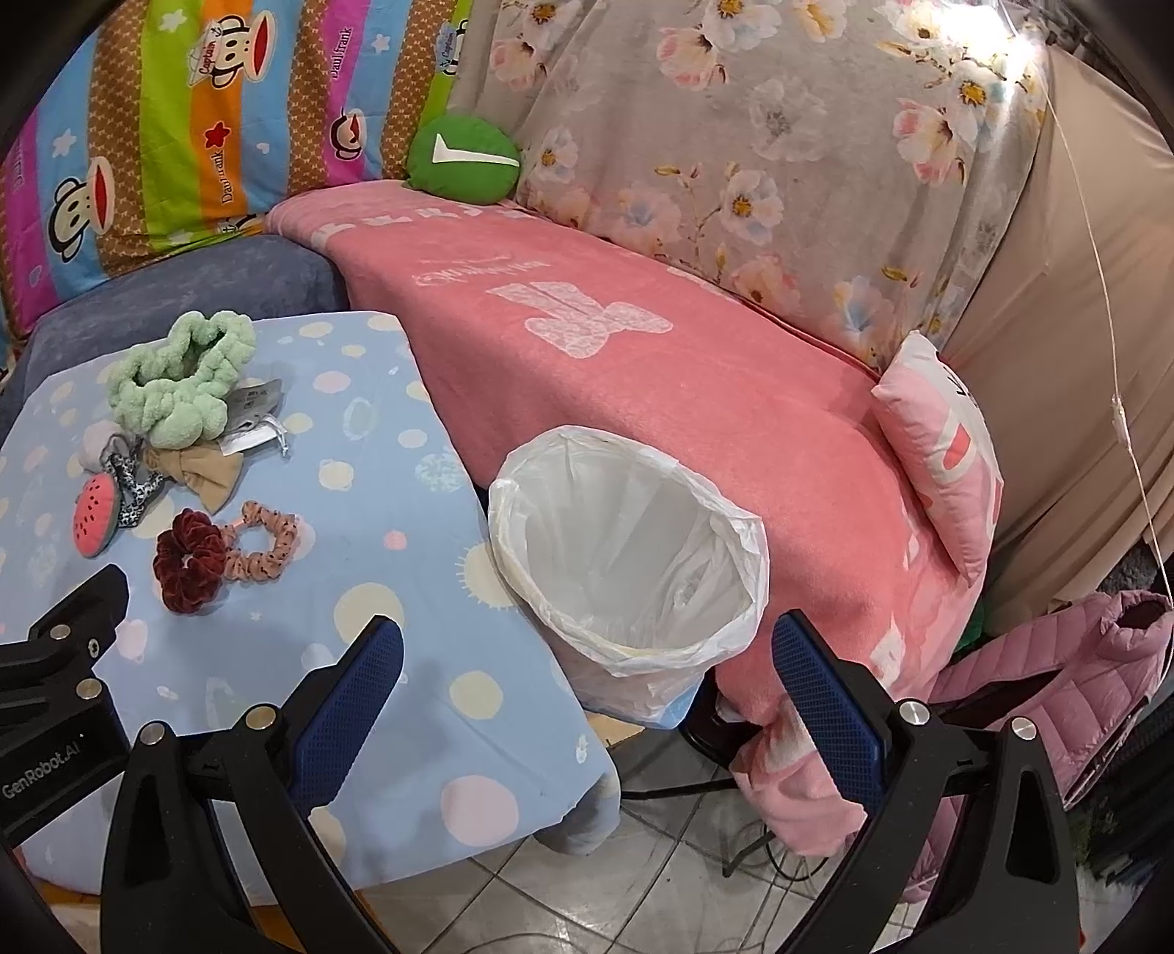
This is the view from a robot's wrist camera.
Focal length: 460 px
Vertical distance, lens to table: 29.3 cm.
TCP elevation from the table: 18.3 cm.
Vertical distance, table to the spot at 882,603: 3.2 cm.
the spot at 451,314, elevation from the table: 2.9 cm.
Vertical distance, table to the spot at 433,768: 0.0 cm.
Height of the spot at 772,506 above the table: 3.9 cm.
